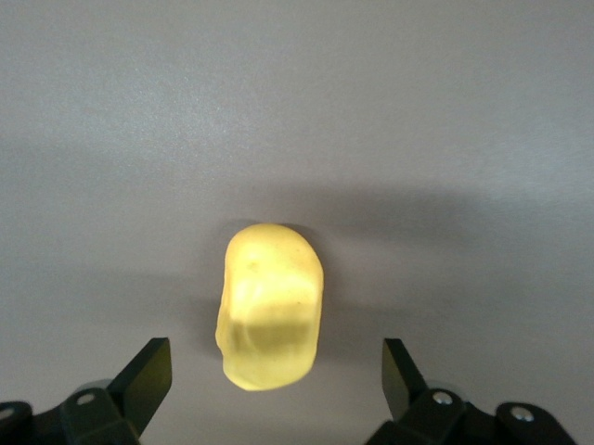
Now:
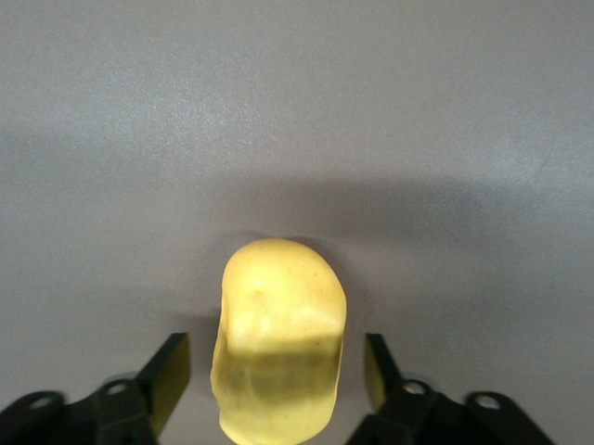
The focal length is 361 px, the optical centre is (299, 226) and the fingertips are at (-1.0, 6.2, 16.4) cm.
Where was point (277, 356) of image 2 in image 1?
[267, 314]
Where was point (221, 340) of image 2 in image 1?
[224, 302]
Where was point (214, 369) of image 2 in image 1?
[219, 325]
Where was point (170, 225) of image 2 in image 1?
[181, 215]
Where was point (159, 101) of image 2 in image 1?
[174, 114]
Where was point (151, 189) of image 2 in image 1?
[167, 185]
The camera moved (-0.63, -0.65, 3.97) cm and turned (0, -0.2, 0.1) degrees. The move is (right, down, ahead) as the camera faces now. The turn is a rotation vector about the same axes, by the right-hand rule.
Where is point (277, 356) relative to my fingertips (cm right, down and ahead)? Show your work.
Same point in image 1: (267, 314)
Lens distortion: small
With the camera's turn undone = (267, 314) rotated by (0, 0.2, -0.1) degrees = (268, 314)
Parallax in y = 314 - 356 = -42 px
Pixels from centre = 314 - 226 = 88 px
Depth = (focal length × move down - pixels from centre × move ahead) / parallax = (361 × (-0.65) - 88 × 3.97) / (-42) = (-234.65 - 349.36) / (-42) = -584.01 / (-42) = 13.9 cm
Right of the camera = (x - centre x) × depth / focal length = (277 - 299) × 13.9 / 361 = -0.8 cm
Down from the camera = (y - centre y) × depth / focal length = (356 - 226) × 13.9 / 361 = 5.0 cm
Offset = (right, down, depth) - fingertips = (-0.8, 5.0, 13.9) - (-1.0, 6.2, 16.4) = (0.2, -1.2, -2.5) cm
Is that point where the fingertips would close? maybe
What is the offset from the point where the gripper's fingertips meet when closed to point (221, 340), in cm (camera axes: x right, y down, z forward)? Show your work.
Same point in image 1: (224, 302)
Lens distortion: small
With the camera's turn undone = (224, 302) rotated by (0, 0.2, -0.1) degrees = (225, 302)
Parallax in y = 302 - 340 = -38 px
Pixels from centre = 302 - 226 = 76 px
Depth = (focal length × move down - pixels from centre × move ahead) / parallax = (361 × (-0.65) - 76 × 3.97) / (-38) = (-234.65 - 301.72) / (-38) = -536.37 / (-38) = 14.1 cm
Right of the camera = (x - centre x) × depth / focal length = (221 - 299) × 14.1 / 361 = -3.0 cm
Down from the camera = (y - centre y) × depth / focal length = (340 - 226) × 14.1 / 361 = 4.5 cm
Offset = (right, down, depth) - fingertips = (-3.0, 4.5, 14.1) - (-1.0, 6.2, 16.4) = (-2.0, -1.7, -2.3) cm
Is that point where the fingertips would close? no
